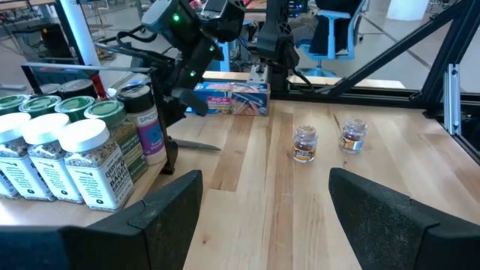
Prompt: From the camera's view, which way should the gripper move to get away from the white-lidded jar at pixel [40, 130]: right or left?
Response: Right.

Prompt: Asked to hand over the right-hand one of the two as seen in the picture, which would you give, the white-lidded jar at pixel [40, 130] or the dark lid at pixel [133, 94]?
Response: The dark lid.

